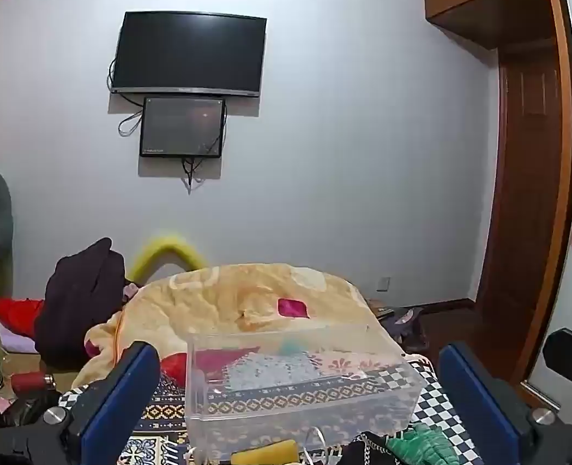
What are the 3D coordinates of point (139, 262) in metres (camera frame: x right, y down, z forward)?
(-0.748, 0.147, 1.591)

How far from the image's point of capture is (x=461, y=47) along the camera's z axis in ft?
6.257

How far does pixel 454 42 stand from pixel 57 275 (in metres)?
2.618

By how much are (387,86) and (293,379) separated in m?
1.845

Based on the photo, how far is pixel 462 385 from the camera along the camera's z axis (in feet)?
0.280

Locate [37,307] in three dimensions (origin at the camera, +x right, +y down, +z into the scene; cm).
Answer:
(-83.6, 23.7, 87.8)

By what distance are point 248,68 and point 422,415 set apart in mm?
1599

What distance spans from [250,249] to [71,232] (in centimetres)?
96.8

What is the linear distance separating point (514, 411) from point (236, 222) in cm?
169.9

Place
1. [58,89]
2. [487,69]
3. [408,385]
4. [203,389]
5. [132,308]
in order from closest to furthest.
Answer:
[408,385] < [203,389] < [132,308] < [58,89] < [487,69]

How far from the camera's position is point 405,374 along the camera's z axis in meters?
0.359

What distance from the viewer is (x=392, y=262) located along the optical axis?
2.063 m

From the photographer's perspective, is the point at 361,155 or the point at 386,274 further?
the point at 386,274

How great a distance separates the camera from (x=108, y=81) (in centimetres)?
139.1

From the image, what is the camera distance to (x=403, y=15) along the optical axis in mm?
1745

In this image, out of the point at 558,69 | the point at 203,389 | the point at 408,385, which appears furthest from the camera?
the point at 558,69

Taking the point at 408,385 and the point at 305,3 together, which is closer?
the point at 408,385

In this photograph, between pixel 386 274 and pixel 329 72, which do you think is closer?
pixel 329 72

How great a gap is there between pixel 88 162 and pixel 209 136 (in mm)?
639

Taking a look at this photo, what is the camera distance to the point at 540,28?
1355mm

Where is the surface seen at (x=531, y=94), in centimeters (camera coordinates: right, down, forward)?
(165.3, -97.2, 168.6)

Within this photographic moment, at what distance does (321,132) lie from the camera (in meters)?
1.759

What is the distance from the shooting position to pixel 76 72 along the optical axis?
1.325m
